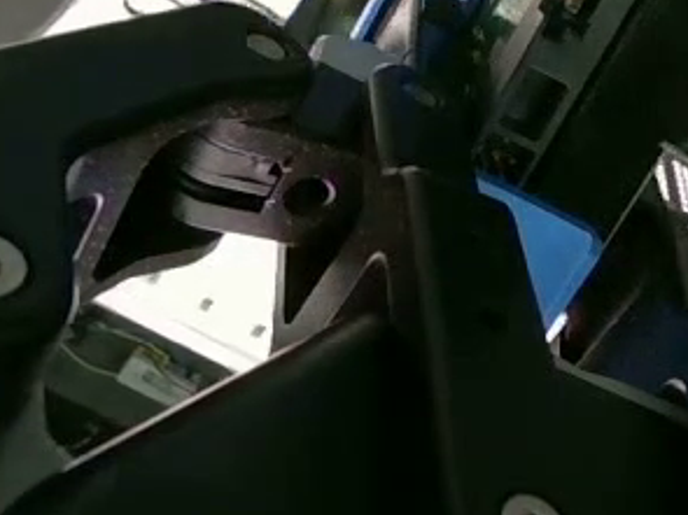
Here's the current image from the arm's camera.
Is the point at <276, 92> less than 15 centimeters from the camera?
Yep

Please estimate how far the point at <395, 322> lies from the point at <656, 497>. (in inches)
1.1

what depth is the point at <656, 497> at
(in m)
0.083

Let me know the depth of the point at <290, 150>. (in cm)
11.3

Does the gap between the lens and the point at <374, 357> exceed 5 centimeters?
Yep

